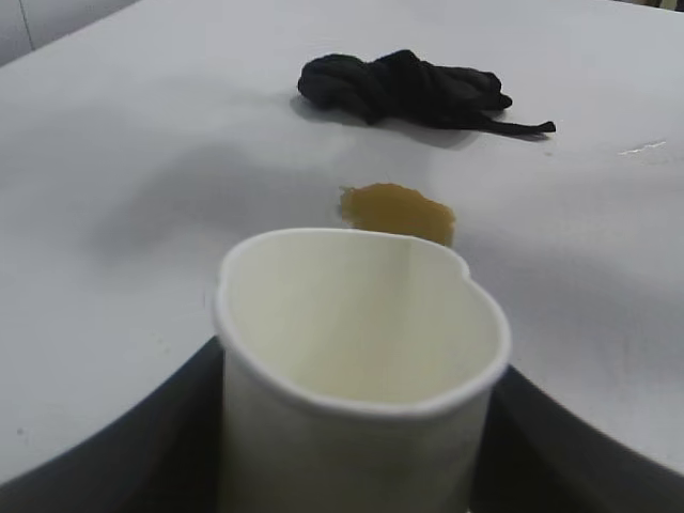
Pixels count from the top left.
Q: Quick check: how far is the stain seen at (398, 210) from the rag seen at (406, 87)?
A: 0.081m
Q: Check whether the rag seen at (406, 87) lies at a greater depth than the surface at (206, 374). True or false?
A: True
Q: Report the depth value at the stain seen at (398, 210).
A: 0.251m
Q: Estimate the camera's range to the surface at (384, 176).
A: 0.275m
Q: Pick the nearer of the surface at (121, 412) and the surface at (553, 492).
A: The surface at (553, 492)
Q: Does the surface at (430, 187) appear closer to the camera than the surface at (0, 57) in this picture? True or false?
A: True
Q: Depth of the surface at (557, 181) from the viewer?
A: 0.284m
